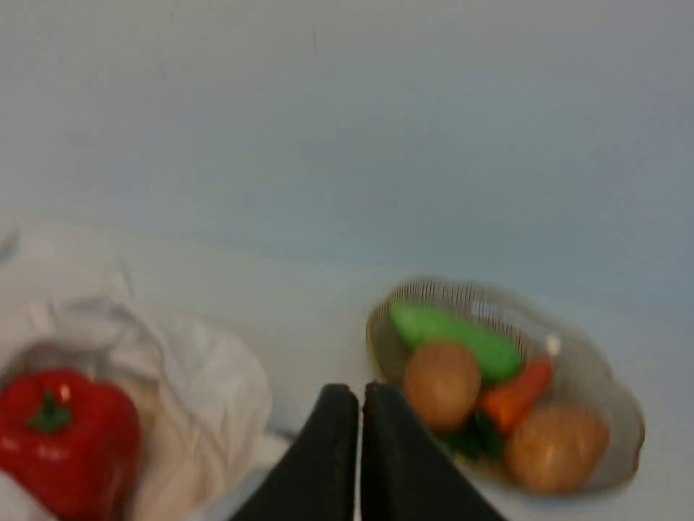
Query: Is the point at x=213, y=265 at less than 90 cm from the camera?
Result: Yes
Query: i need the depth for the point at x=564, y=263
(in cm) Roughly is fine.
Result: About 75 cm from the camera.
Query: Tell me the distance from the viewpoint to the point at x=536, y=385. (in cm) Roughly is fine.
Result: Approximately 48 cm.
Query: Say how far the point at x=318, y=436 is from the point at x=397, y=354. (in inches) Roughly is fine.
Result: I'd say 16 in.
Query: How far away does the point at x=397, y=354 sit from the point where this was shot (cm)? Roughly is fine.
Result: That's 50 cm.
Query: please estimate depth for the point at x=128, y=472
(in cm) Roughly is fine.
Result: The point at x=128, y=472 sits about 33 cm away.
